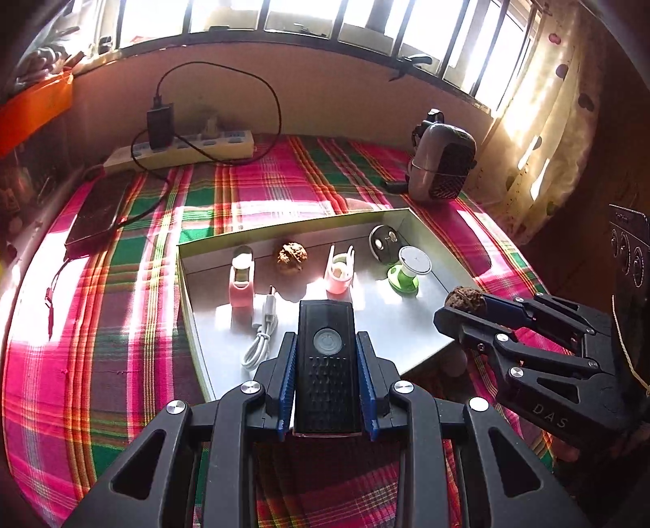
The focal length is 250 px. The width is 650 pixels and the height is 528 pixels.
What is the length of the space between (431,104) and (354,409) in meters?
0.648

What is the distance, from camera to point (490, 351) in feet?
0.358

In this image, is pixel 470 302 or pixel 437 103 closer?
pixel 470 302

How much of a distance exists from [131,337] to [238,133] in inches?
14.07

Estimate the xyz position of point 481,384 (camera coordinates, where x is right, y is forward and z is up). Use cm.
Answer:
(14.4, 18.2, -10.0)

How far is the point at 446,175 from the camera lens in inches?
12.64

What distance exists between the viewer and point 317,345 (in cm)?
10.9

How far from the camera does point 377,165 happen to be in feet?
1.429

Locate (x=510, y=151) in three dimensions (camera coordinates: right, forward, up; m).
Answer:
(0.560, 0.529, 0.376)

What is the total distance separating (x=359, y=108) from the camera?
0.447 metres

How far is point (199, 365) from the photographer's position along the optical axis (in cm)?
12.8

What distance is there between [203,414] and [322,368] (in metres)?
0.053

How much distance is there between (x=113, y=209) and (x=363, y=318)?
0.974 feet

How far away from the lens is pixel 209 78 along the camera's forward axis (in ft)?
1.005

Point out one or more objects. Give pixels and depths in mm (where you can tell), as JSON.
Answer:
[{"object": "pink clip-like holder", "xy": [243, 284], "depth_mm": 177}, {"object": "coiled white cable", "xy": [260, 336]}, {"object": "walnut", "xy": [291, 258], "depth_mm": 199}, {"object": "round power button", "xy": [328, 340], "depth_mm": 110}]

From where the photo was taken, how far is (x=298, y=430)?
88mm

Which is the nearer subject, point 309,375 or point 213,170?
point 309,375

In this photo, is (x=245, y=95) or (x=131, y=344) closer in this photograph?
(x=131, y=344)
